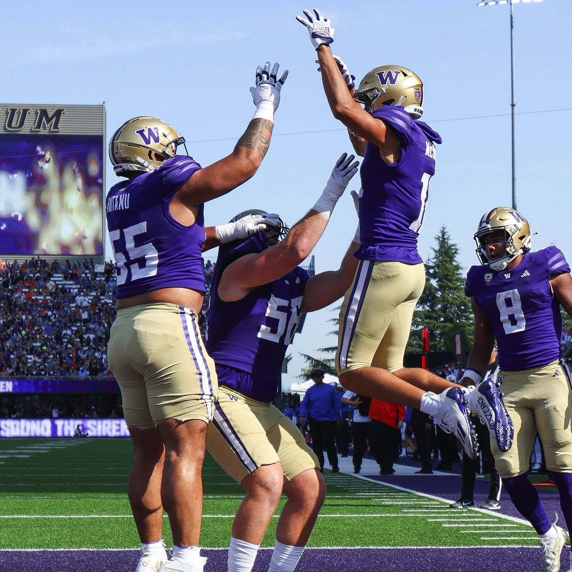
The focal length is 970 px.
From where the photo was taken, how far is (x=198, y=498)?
13.1 ft

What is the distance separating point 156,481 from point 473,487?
5.69 meters

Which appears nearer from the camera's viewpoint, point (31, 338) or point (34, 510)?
point (34, 510)

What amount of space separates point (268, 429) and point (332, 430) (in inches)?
436

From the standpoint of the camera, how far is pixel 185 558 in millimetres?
3883

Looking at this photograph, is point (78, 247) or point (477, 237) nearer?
point (477, 237)

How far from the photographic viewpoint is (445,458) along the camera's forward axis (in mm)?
15534

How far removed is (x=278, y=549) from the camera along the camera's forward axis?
4.30m

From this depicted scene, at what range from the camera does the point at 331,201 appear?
4.56 m

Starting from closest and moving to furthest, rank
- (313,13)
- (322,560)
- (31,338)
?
1. (313,13)
2. (322,560)
3. (31,338)

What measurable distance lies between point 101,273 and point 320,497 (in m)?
43.2

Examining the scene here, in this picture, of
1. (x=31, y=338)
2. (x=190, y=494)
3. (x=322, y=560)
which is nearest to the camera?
(x=190, y=494)

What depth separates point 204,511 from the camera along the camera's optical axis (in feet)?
29.1

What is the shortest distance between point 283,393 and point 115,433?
9.13 metres

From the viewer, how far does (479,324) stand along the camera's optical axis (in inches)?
215

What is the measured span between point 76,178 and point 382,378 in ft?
139

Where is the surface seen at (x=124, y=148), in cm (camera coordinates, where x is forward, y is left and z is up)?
(438, 72, 61)

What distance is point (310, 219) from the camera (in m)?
4.39

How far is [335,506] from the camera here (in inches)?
370

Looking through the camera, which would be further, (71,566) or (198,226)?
(71,566)

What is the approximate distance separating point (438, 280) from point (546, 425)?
68.2 m

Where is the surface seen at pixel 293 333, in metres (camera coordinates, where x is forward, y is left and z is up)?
(4.62, -0.03, -0.23)

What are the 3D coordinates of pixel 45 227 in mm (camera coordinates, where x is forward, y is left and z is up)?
(45278, 11120, 2698)
